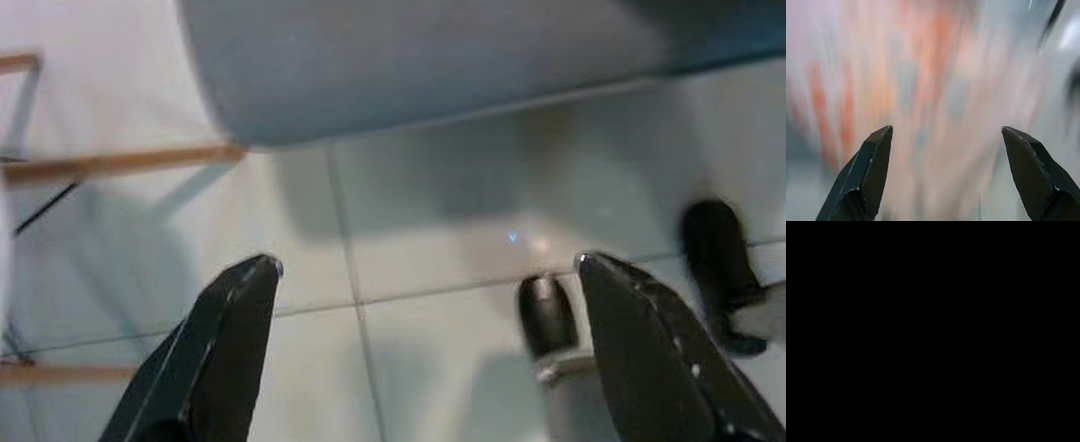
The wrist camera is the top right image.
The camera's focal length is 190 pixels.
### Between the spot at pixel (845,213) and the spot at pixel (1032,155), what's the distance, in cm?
Estimated: 7.6 centimetres.

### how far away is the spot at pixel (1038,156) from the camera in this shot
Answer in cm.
The depth is 7.8 centimetres.

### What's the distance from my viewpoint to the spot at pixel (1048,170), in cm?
Around 7.2 centimetres.

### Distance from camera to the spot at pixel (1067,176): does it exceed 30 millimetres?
Yes.

